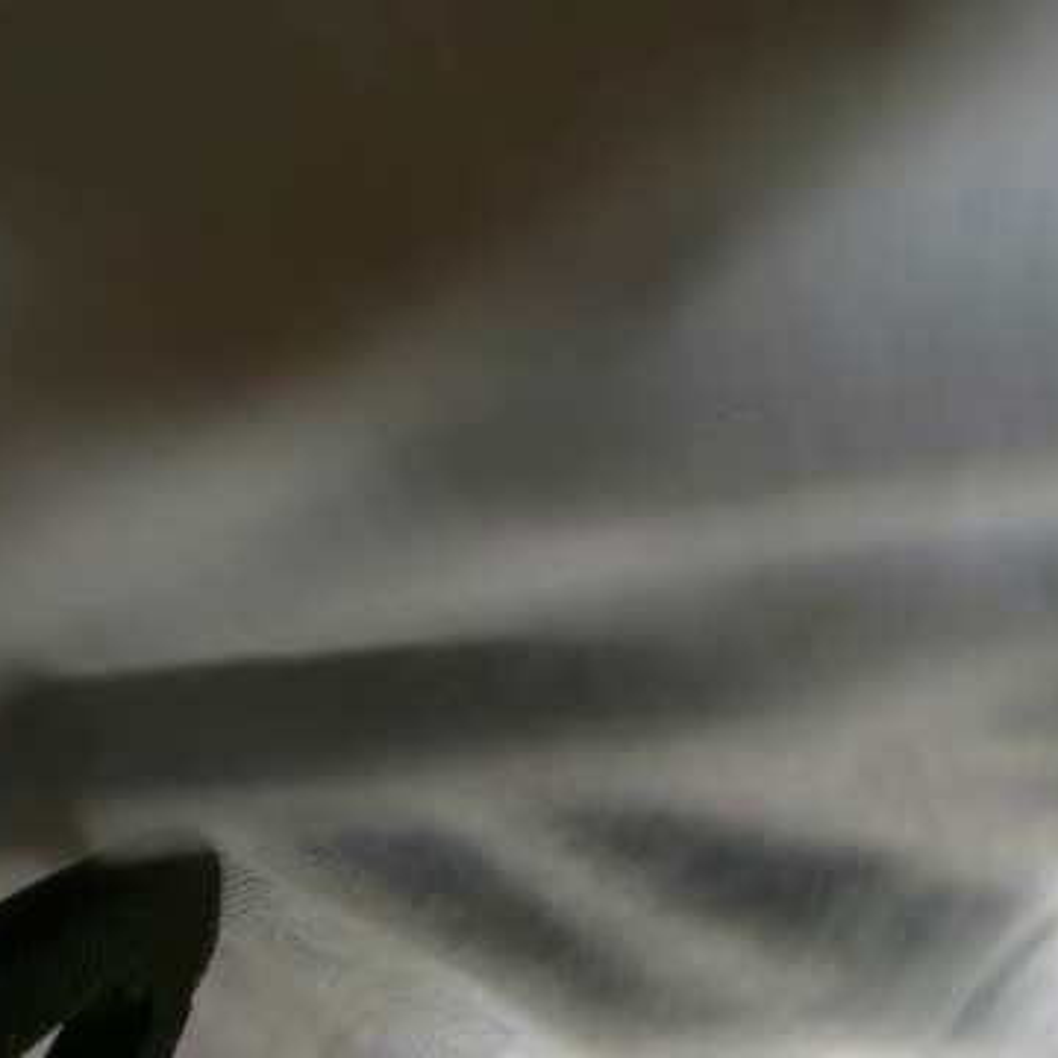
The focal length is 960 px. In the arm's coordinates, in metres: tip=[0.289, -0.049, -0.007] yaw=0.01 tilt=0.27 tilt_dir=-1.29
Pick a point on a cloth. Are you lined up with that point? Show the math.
Cloth: pixel (665, 474)
Spot straight below the gripper: (661, 832)
Error right in the image ≈ -0.001 m
Error up in the image ≈ 0.047 m
Image right, in the arm's axes = (cos(yaw), sin(yaw)) = (cos(0.01), sin(0.01)) = (1.000, 0.010)
Image up, in the arm's axes = (-sin(yaw), cos(yaw)) = (-0.010, 1.000)
Move = error right · image right + error up · image up = -0.001 · (1.000, 0.010) + 0.047 · (-0.010, 1.000) = (-0.001, 0.047) m
Target = tip + move = (0.289, -0.049) + (-0.001, 0.047) = (0.288, -0.002) m
Distance to move = √((-0.001)² + 0.047²) = 0.047 m
Lined up (within 0.02 m)? 0.047 ≥ 0.02, so no
